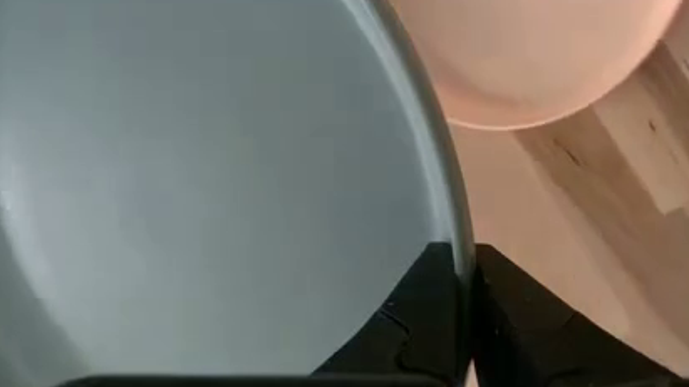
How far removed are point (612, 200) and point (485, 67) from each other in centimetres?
10.0

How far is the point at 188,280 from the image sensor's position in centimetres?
15.4

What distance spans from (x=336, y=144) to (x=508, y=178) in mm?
206

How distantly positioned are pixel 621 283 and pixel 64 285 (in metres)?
0.249

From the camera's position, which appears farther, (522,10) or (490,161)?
(490,161)

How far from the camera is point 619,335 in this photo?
0.277 m

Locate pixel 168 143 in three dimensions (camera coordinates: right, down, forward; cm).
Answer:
(-4.4, -1.3, 14.5)

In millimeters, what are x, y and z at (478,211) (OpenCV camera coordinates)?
(80, 11, 316)

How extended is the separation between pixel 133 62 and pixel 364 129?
6.7 centimetres

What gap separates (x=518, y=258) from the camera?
305mm

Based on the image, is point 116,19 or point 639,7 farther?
point 639,7

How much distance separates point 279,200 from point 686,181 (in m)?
0.213

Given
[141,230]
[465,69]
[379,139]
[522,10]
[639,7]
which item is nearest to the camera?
[379,139]

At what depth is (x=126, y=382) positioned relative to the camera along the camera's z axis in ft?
0.124

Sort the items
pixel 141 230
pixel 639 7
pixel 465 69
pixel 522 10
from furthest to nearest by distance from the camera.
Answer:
1. pixel 465 69
2. pixel 522 10
3. pixel 639 7
4. pixel 141 230

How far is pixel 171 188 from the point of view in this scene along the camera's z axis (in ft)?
0.488

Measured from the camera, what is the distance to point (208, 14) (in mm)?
126

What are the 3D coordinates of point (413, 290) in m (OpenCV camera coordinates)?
(0.010, 0.015, 0.081)

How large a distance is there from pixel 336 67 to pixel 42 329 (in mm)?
136

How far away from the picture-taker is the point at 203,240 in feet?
0.485

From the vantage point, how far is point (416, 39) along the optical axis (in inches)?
12.62

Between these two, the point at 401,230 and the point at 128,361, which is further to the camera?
the point at 128,361

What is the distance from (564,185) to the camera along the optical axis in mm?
281
